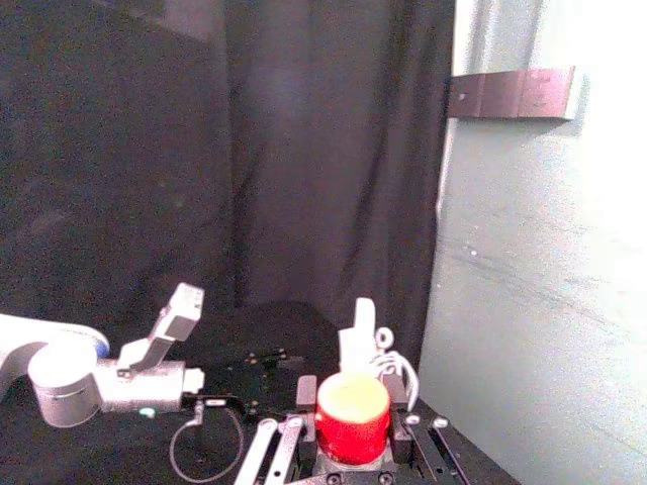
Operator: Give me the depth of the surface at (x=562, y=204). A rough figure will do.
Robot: 29 in or so.
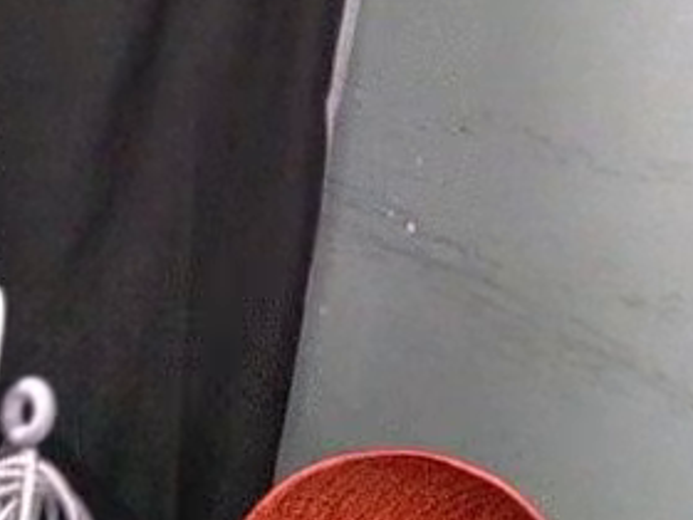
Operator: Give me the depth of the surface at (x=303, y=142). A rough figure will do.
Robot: 36 in or so.
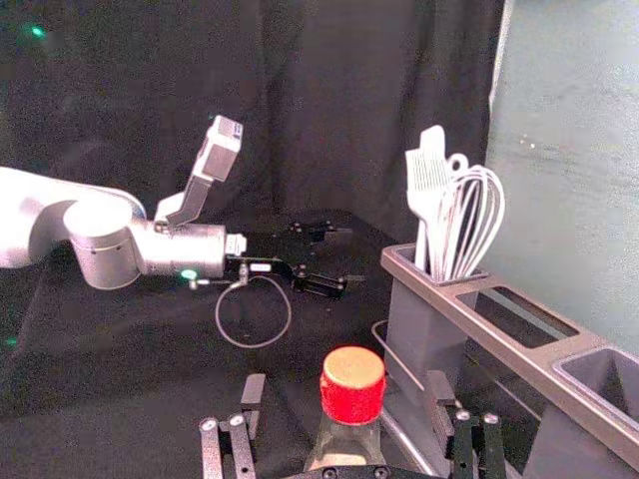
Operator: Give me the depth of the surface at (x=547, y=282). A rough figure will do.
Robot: 32 in or so.
